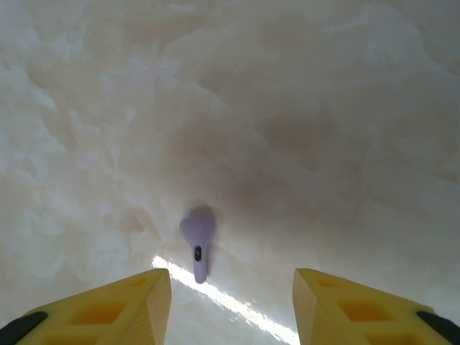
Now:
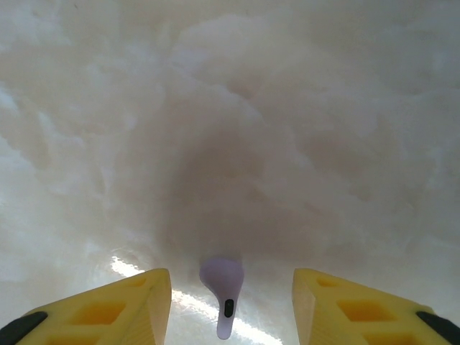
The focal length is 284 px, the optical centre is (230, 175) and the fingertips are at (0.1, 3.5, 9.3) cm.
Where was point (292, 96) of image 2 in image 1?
[250, 88]
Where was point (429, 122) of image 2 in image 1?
[366, 103]
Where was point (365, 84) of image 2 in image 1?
[309, 74]
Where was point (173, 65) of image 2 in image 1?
[161, 70]
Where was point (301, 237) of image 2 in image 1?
[260, 200]
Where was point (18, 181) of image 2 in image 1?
[56, 160]
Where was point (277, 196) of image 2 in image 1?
[239, 168]
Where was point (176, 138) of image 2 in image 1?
[163, 125]
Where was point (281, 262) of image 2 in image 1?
[243, 221]
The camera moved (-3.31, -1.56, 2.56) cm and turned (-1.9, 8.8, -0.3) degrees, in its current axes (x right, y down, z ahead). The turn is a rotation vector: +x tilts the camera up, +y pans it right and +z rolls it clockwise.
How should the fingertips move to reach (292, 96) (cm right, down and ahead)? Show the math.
Same point in image 1: (250, 88)
Lens distortion: small
Without the rotation = (250, 88) rotated by (1.9, -8.8, 0.3) degrees = (207, 77)
Disparity in x = 207 - 292 = -85 px
Pixels from centre = 207 - 230 = -23 px
Depth = (focal length * move right - pixels from centre * move ahead) / disparity = (284 * (-3.31) - (-23) * 2.56) / (-85) = (-940.04 - (-58.88)) / (-85) = -881.16 / (-85) = 10.4 cm
Right of the camera = (x - centre x) * depth / focal length = (292 - 230) * 10.4 / 284 = 2.3 cm
Down from the camera = (y - centre y) * depth / focal length = (96 - 175) * 10.4 / 284 = -2.9 cm
From the fingertips = (right, down, depth) - fingertips = (2.3, -2.9, 10.4) - (0.1, 3.5, 9.3) = (2.2, -6.4, 1.1) cm
Is that point where the fingertips would close? no
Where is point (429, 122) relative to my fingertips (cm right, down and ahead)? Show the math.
Same point in image 1: (366, 103)
Lens distortion: small
Without the rotation = (366, 103) rotated by (1.9, -8.8, 0.3) degrees = (317, 98)
Disparity in x = 317 - 429 = -112 px
Pixels from centre = 317 - 230 = 87 px
Depth = (focal length * move right - pixels from centre * move ahead) / disparity = (284 * (-3.31) - 87 * 2.56) / (-112) = (-940.04 - 222.72) / (-112) = -1162.76 / (-112) = 10.4 cm
Right of the camera = (x - centre x) * depth / focal length = (429 - 230) * 10.4 / 284 = 7.3 cm
Down from the camera = (y - centre y) * depth / focal length = (122 - 175) * 10.4 / 284 = -1.9 cm
From the fingertips = (right, down, depth) - fingertips = (7.3, -1.9, 10.4) - (0.1, 3.5, 9.3) = (7.2, -5.4, 1.1) cm
Is that point where the fingertips would close? no
